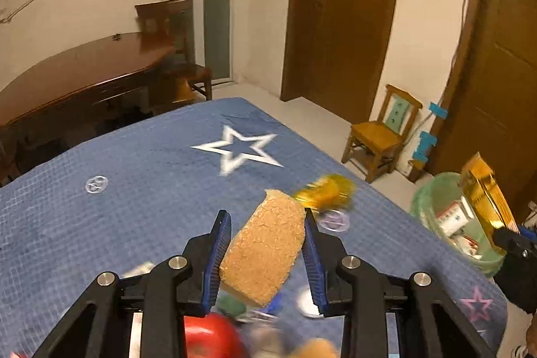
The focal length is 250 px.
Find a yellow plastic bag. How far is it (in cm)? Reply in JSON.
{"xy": [327, 191], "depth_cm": 34.3}
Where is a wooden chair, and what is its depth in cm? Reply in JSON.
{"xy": [384, 133], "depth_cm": 135.1}
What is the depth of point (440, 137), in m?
1.326
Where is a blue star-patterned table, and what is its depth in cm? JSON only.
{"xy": [137, 193], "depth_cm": 35.5}
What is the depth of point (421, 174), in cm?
146.2
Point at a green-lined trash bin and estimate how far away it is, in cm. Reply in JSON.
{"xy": [430, 213], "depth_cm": 35.8}
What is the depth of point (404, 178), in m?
1.430
